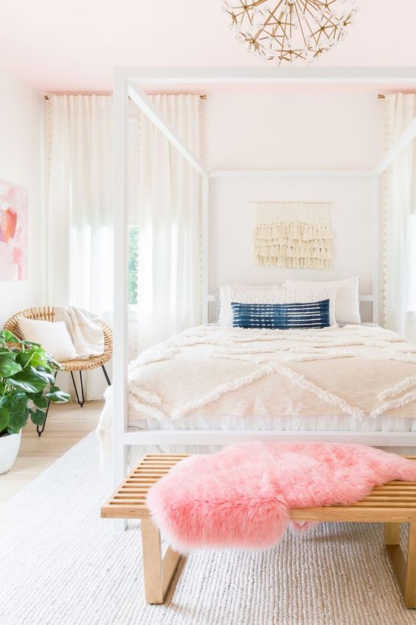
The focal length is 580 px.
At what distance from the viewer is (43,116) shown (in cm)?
474

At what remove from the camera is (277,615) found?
1686 mm

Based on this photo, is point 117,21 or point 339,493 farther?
point 117,21

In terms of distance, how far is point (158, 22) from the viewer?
3.36 m

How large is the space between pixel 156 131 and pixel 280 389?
120 inches

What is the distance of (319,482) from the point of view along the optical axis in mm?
1735

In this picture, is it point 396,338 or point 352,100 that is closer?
point 396,338

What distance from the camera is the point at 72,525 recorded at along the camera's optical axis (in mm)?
2336

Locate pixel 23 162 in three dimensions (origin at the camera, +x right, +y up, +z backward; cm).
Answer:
(-143, 116, -446)

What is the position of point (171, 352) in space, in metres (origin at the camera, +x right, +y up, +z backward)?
(-0.16, -0.18, -2.59)

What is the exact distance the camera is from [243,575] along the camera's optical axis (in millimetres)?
1925

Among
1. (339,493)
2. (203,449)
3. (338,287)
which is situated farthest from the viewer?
(338,287)

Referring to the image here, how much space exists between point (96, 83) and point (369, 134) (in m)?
2.18

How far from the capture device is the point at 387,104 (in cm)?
454

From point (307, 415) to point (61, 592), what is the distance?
108 centimetres

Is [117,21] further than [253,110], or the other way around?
[253,110]

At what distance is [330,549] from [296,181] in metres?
3.21

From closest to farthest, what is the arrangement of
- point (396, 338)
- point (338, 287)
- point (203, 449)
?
point (203, 449) → point (396, 338) → point (338, 287)

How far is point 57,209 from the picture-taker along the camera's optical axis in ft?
15.5

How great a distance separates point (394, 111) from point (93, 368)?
9.98ft

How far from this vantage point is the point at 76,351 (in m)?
4.24

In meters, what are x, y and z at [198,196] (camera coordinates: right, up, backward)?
(-0.08, 0.94, -4.70)

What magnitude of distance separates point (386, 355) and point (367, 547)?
776mm
